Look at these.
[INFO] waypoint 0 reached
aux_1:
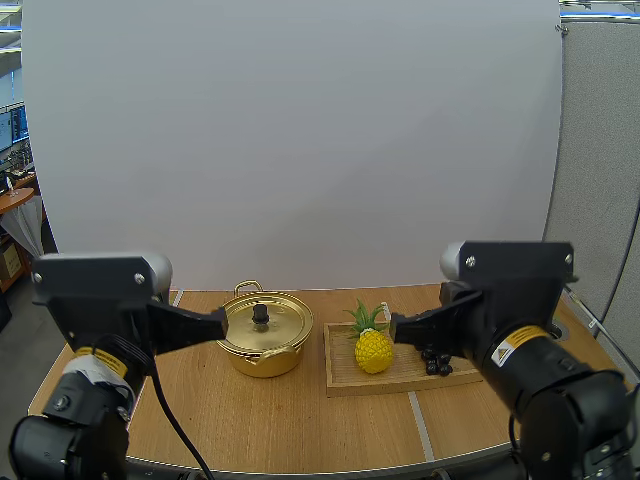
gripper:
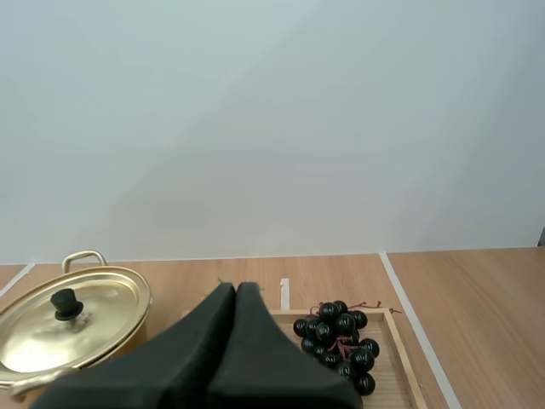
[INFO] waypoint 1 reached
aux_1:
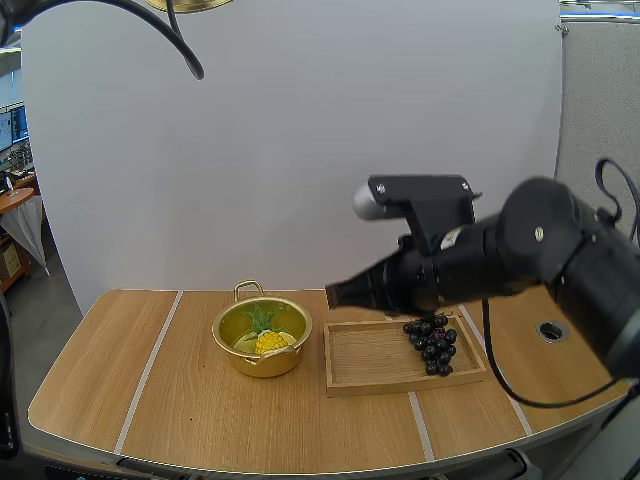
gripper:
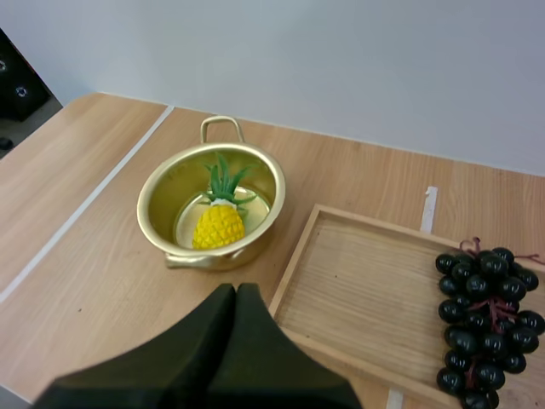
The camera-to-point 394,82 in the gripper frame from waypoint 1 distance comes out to 41.8 centimeters.
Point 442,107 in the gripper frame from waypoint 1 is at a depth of 42.0 centimeters.
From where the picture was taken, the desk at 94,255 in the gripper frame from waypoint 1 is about 38.1 centimeters away.
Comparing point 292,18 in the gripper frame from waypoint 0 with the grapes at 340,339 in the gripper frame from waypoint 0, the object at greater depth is point 292,18 in the gripper frame from waypoint 0.
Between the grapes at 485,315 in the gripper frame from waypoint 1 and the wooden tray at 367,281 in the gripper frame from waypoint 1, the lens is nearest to the grapes.
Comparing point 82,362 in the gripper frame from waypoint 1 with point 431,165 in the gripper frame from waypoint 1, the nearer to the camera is point 82,362 in the gripper frame from waypoint 1.
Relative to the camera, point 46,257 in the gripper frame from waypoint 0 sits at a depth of 57.7 centimeters.
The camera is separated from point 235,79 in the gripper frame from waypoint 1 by 51.3 centimeters.
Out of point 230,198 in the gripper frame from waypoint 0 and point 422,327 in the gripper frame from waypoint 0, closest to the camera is point 422,327 in the gripper frame from waypoint 0.
